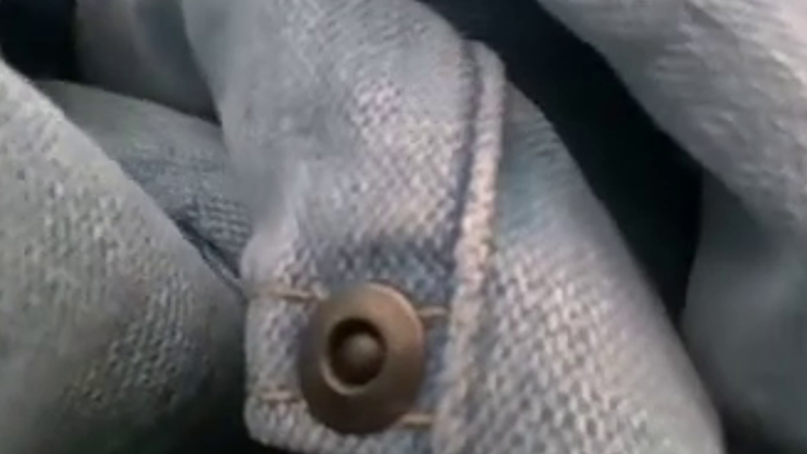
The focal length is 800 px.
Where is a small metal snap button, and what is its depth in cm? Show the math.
Location: (361, 356)
Endpoints: (361, 287), (361, 433)
Size in pixels = 433 - 287 = 146 px
True size ~ 1.2 cm
Depth = focal length * true size / size in pixels = 800 * 1.2 / 146 = 6.6 cm
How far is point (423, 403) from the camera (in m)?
0.061
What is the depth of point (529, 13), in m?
0.075
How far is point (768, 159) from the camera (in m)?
0.066
